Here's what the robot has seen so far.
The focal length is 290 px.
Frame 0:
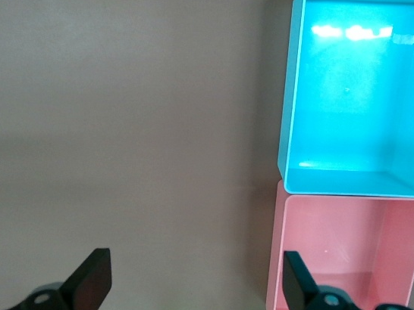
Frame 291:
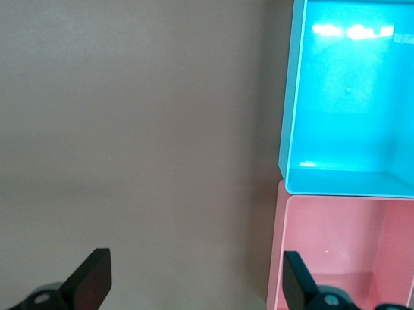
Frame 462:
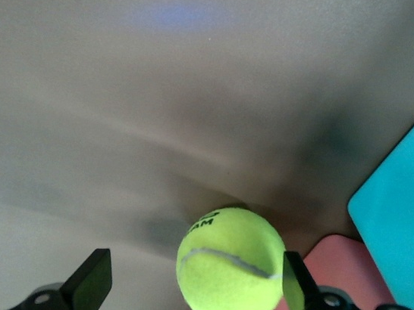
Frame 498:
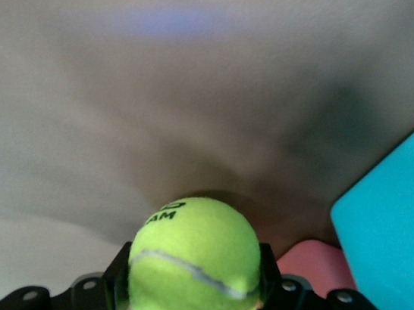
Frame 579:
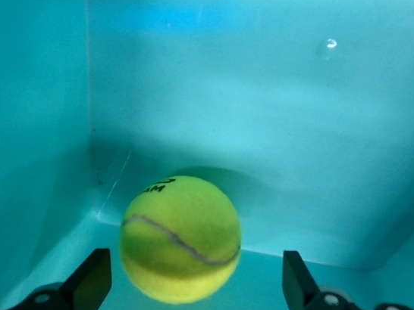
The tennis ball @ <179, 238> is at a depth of 13.8 centimeters.
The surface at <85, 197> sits 19.0 centimeters from the camera.
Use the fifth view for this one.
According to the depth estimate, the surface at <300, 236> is 20.9 centimeters from the camera.
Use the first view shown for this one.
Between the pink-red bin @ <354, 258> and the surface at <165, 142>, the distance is 45.5 centimeters.
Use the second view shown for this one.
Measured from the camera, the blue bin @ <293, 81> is 44.1 centimeters away.
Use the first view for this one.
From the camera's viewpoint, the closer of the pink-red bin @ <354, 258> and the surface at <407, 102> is the surface at <407, 102>.
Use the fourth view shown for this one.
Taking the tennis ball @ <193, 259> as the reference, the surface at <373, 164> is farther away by 3.5 centimeters.
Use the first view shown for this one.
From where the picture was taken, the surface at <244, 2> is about 47.9 centimeters away.
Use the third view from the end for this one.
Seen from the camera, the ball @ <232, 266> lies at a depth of 15.2 centimeters.
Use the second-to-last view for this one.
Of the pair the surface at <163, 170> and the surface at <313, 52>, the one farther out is the surface at <163, 170>.
